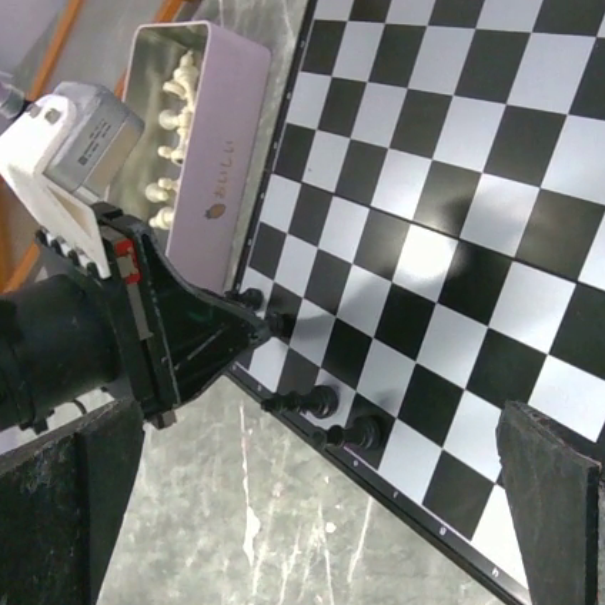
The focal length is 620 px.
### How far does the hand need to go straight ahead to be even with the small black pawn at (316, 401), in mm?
116 mm

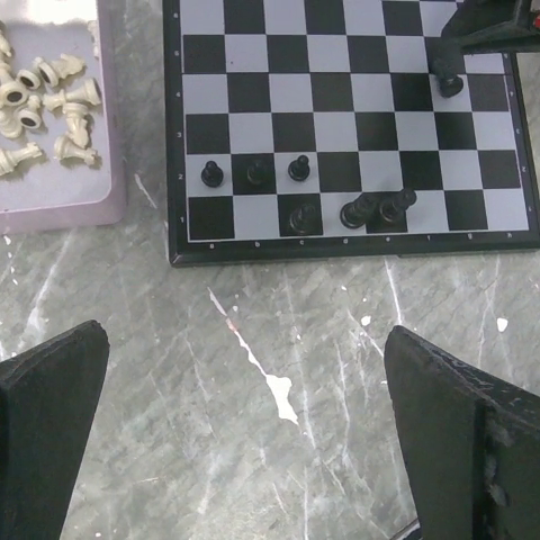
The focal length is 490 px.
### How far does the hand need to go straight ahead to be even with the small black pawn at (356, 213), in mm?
164 mm

